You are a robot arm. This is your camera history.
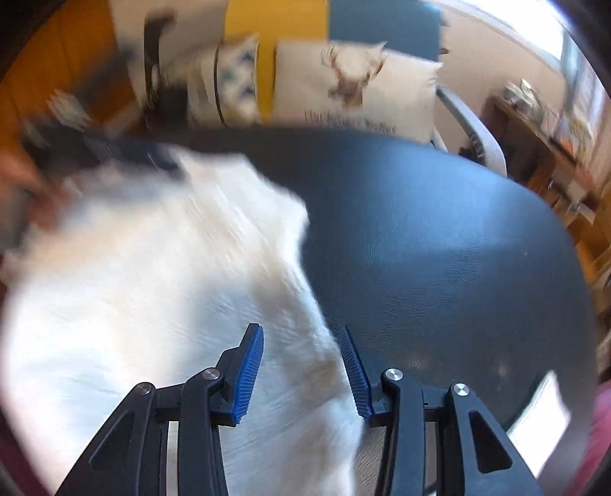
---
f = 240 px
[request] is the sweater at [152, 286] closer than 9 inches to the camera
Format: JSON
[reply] {"estimate": true}
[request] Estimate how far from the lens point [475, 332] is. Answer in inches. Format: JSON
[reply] {"estimate_in": 5.4}
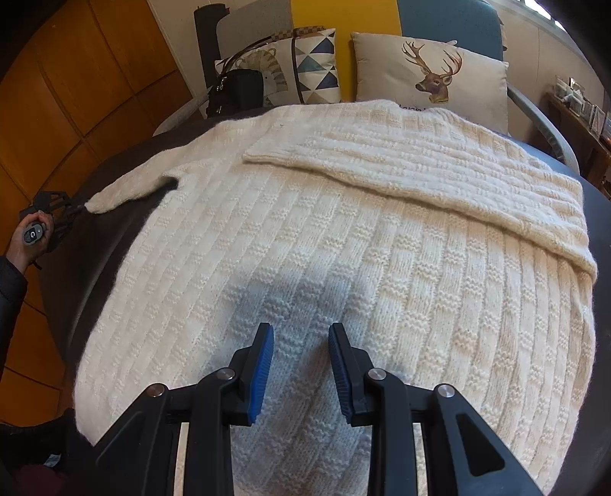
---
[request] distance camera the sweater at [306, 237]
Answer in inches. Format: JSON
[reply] {"estimate_in": 6.2}
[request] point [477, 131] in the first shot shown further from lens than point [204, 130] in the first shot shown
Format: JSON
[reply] {"estimate": true}
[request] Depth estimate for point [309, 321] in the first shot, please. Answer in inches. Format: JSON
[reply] {"estimate_in": 5.8}
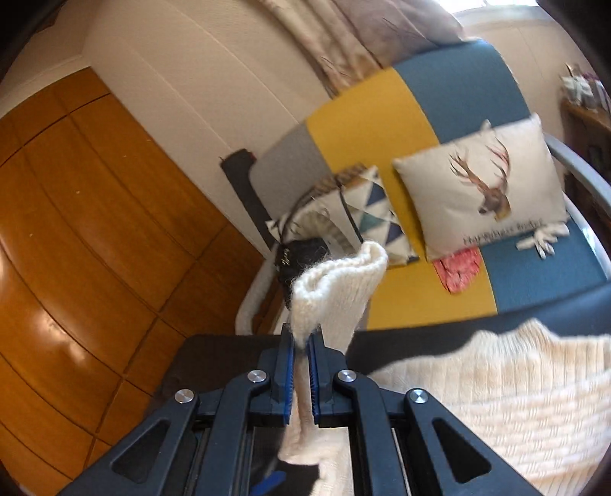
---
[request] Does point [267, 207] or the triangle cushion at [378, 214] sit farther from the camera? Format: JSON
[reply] {"estimate": "point [267, 207]"}
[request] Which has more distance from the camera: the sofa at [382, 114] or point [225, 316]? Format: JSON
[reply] {"estimate": "point [225, 316]"}
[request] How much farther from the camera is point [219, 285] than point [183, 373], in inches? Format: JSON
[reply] {"estimate_in": 21.6}
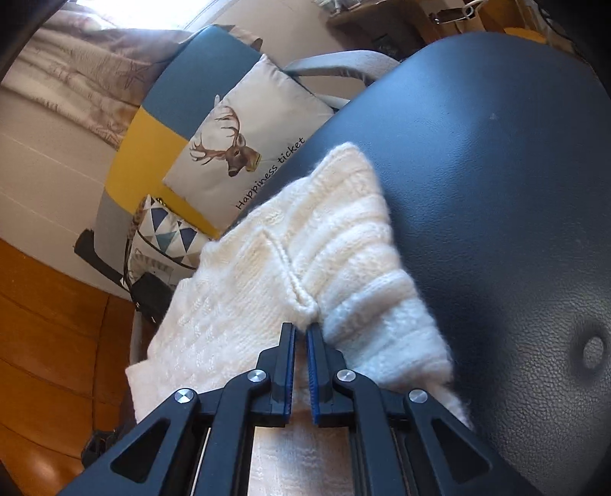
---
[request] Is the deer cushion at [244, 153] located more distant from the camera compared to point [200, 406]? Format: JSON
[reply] {"estimate": true}
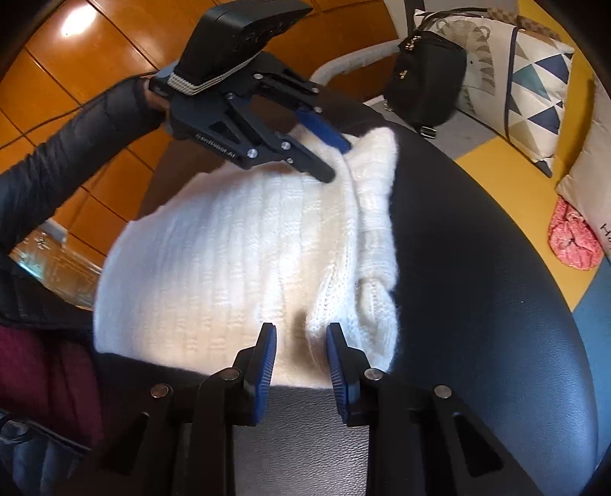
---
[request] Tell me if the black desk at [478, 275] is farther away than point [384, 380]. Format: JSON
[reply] {"estimate": true}
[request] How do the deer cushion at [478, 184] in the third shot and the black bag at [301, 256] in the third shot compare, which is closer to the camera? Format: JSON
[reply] {"estimate": "deer cushion"}
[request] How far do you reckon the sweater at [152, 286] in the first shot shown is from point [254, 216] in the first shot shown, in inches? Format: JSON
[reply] {"estimate_in": 4.1}
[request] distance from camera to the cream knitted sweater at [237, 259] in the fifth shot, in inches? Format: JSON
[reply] {"estimate_in": 6.8}
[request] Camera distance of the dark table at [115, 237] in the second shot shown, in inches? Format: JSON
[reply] {"estimate_in": 10.3}
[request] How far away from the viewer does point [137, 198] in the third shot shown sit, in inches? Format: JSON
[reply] {"estimate_in": 41.3}
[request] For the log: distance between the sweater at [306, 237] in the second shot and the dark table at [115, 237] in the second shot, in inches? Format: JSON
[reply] {"estimate_in": 11.6}
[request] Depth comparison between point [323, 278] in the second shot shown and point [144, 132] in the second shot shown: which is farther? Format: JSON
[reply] {"estimate": "point [144, 132] in the second shot shown"}
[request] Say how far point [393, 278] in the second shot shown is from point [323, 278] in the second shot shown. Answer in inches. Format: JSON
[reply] {"estimate_in": 1.6}
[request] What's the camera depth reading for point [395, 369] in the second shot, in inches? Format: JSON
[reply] {"estimate_in": 4.1}
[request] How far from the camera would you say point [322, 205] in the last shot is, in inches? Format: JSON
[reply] {"estimate_in": 6.4}
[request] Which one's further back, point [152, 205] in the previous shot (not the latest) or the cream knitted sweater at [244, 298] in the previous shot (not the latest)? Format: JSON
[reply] {"estimate": "point [152, 205] in the previous shot (not the latest)"}
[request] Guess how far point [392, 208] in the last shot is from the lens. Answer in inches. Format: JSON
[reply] {"estimate_in": 6.9}
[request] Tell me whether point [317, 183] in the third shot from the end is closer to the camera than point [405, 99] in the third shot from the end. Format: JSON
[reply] {"estimate": false}
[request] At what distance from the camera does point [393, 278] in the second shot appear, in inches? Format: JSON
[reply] {"estimate_in": 5.1}
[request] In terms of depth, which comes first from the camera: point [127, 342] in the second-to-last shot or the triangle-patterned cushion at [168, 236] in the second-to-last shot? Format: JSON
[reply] {"estimate": "triangle-patterned cushion at [168, 236] in the second-to-last shot"}
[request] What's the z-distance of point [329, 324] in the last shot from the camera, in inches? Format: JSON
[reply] {"estimate_in": 4.5}
